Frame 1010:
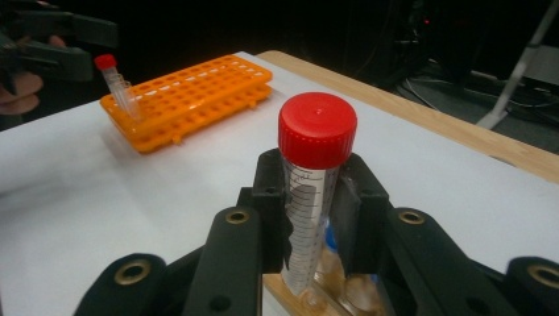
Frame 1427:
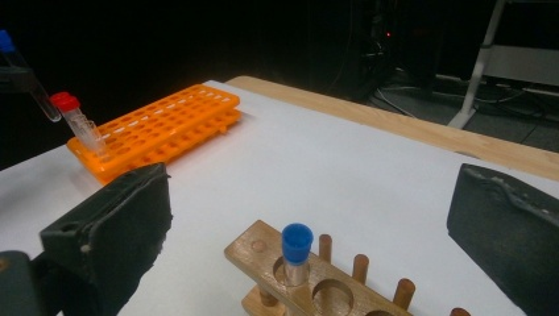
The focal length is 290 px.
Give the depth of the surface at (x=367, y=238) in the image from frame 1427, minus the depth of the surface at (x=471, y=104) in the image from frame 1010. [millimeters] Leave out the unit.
-1376
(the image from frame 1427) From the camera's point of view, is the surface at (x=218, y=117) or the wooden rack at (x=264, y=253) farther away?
surface at (x=218, y=117)
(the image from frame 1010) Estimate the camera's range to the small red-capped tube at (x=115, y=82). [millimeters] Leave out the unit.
354
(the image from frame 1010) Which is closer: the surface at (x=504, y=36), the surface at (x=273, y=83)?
surface at (x=273, y=83)
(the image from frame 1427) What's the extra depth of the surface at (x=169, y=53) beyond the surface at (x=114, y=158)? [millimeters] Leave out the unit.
837
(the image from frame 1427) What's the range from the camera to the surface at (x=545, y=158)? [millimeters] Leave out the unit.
382
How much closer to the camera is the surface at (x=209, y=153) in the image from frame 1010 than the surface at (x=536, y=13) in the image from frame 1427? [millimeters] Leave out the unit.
996
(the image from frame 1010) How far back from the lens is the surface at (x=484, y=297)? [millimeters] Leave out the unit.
46
